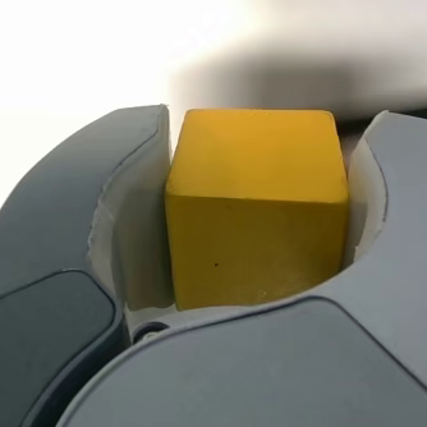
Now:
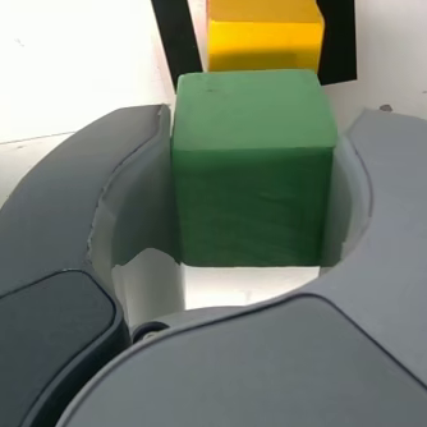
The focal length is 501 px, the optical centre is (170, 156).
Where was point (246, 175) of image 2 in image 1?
moved
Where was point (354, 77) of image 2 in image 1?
out of view
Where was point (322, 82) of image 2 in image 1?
out of view
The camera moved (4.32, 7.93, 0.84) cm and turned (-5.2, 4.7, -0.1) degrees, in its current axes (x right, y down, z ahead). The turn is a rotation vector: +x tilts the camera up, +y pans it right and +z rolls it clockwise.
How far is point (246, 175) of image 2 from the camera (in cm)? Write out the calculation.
Same point in image 1: it moved, so can't triangulate
Depth by eye ≈ 10.9 cm
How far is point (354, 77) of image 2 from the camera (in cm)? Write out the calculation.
Same point in image 1: out of view, so can't triangulate
Depth by eye ≈ 26.4 cm
